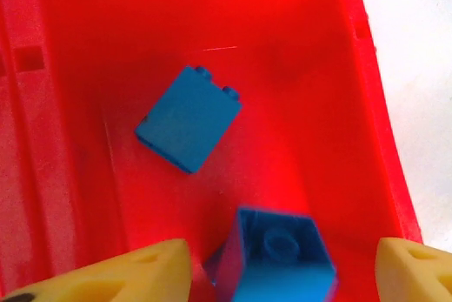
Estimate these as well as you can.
How much space is there between your fingertips and the red tray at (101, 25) in millimetres? Answer: roughly 110 millimetres
Before approaching the blue lego at (182, 129), how far must I move horizontally and vertically to be lined up in millimetres? Answer: 43 millimetres to the left, 7 millimetres up
Distance from the jaw tips to the blue lego at (182, 129) along the approach axis in millimetres? Answer: roughly 65 millimetres
